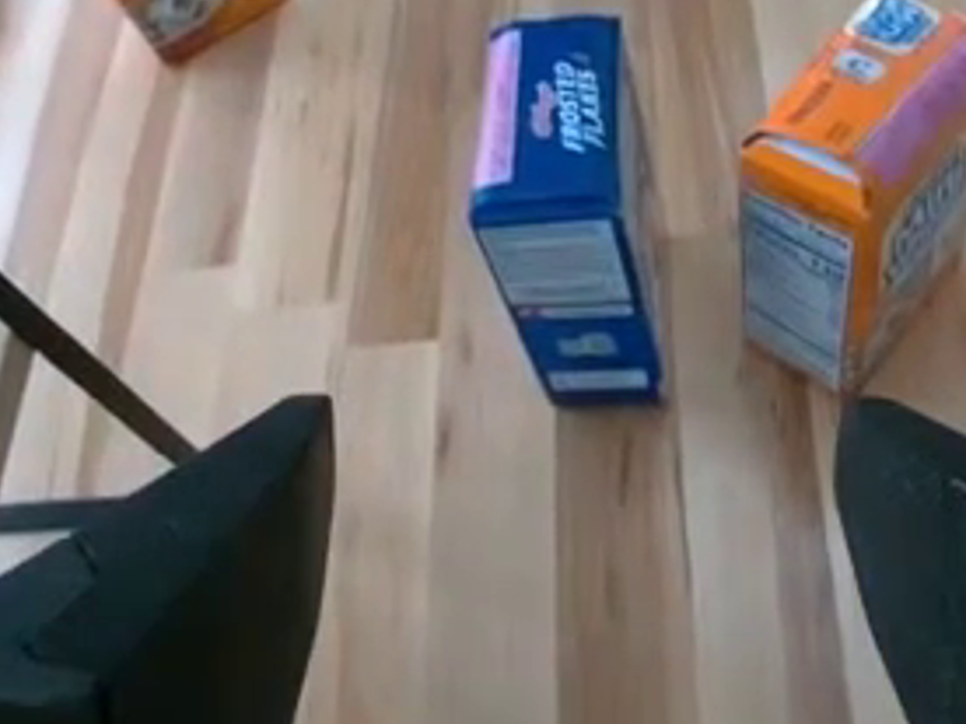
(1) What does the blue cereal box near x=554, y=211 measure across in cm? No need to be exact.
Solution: 5 centimetres.
